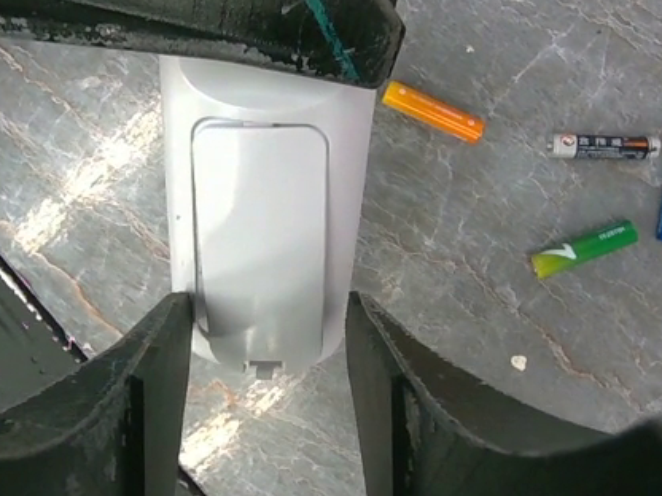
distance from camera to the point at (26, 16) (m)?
0.092 metres
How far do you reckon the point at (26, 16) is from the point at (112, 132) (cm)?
18.4 centimetres
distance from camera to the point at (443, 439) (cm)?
7.1 centimetres
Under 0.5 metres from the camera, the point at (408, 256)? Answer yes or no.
yes
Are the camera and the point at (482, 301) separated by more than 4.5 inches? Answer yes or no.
yes
